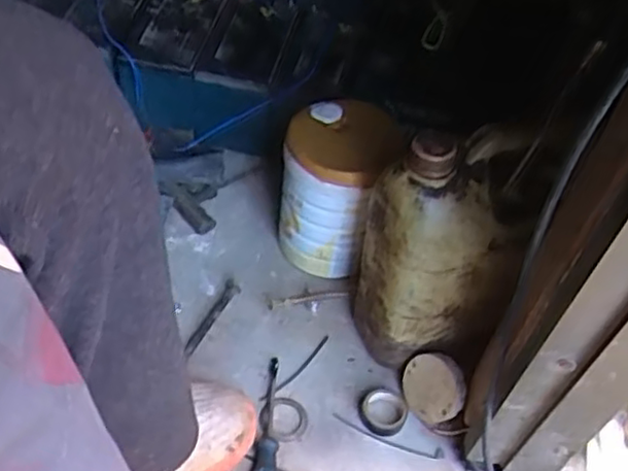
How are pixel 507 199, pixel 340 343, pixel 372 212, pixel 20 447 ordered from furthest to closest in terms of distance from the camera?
1. pixel 340 343
2. pixel 372 212
3. pixel 507 199
4. pixel 20 447

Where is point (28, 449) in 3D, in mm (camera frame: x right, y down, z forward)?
(-111, 83, 269)

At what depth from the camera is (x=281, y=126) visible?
2.858 ft

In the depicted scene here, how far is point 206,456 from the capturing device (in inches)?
25.67

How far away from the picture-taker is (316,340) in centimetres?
80.4

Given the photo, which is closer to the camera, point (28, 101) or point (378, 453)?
point (28, 101)

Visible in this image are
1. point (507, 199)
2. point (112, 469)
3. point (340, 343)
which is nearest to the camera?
point (112, 469)

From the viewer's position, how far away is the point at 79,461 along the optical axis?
0.928 feet

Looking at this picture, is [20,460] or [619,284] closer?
[20,460]

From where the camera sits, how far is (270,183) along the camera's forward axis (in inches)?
37.48

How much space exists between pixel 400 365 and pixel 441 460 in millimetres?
104

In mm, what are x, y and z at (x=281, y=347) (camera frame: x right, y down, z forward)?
(-36, 125, 786)

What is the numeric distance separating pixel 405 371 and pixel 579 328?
10.77 inches

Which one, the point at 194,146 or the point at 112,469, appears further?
the point at 194,146

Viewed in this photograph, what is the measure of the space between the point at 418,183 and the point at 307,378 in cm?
26.0

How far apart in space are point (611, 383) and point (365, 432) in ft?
0.915

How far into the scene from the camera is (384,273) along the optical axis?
69.7cm

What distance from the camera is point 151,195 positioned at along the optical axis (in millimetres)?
388

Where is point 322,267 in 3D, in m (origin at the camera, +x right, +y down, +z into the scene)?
(0.010, 0.038, 0.844)

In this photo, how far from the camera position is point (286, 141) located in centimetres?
75.9

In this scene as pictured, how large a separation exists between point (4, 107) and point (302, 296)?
55.8 centimetres

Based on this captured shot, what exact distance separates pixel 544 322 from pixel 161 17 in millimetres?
654

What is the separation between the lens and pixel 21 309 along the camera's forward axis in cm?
27.8
